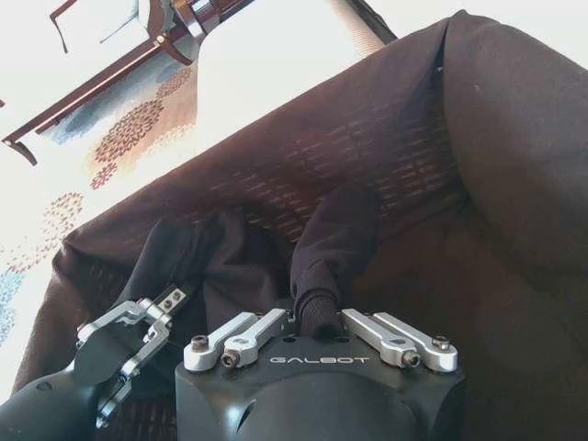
Tell me if the surface at (208, 52) is beyond 53 centimetres from the camera. -> Yes
How much farther from the viewer is the surface at (254, 70) than the surface at (126, 243) (cm)? -> 54
I need to know: is the surface at (164, 37) over 100 centimetres from the camera? -> Yes
The surface at (147, 158): less than 80 centimetres from camera? -> No
Report the depth value at the surface at (141, 115). Measure in cm. -> 233
Distance from camera to the surface at (123, 105): does it exceed 200 centimetres? -> Yes
